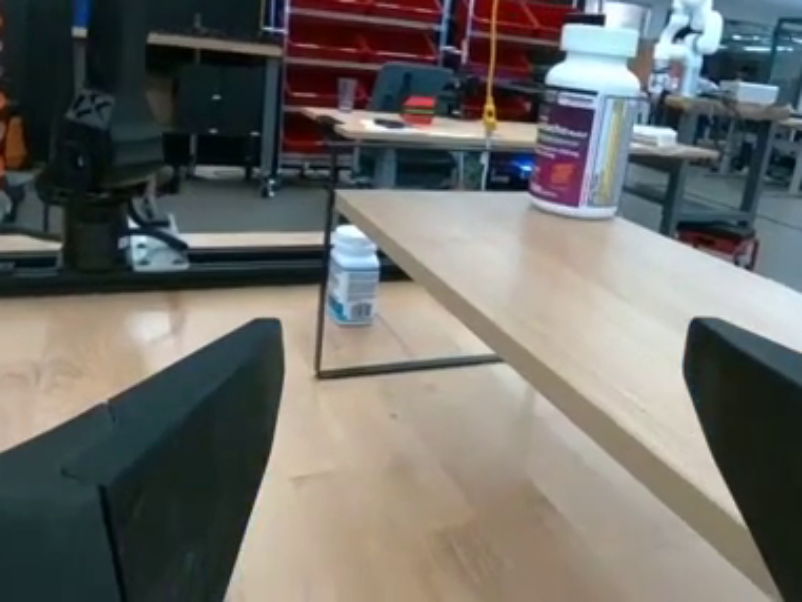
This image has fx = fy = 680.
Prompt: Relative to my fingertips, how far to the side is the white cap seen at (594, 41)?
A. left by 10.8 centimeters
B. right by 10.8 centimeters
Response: B

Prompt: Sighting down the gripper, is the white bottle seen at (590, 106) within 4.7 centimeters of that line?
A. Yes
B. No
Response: B

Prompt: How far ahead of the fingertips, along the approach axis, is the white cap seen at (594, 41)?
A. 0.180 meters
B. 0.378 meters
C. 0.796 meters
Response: B

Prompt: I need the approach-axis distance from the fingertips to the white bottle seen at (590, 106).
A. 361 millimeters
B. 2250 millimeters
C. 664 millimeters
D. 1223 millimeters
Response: A

